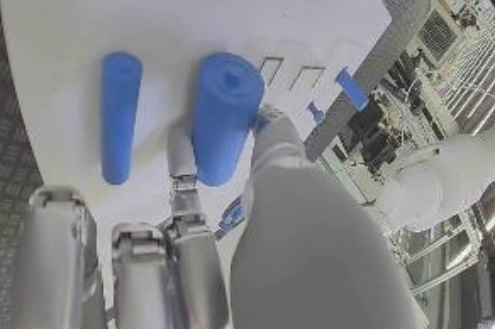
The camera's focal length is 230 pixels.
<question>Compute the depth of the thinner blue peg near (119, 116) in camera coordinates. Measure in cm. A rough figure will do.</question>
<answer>The thinner blue peg near (119, 116) sits about 8 centimeters away.</answer>
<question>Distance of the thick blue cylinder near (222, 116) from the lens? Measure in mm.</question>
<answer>That's 103 millimeters.</answer>
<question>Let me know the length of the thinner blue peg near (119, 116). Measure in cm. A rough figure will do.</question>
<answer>5 centimeters end to end.</answer>
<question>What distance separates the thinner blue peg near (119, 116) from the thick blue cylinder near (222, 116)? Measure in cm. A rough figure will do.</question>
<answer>The distance is about 5 centimeters.</answer>
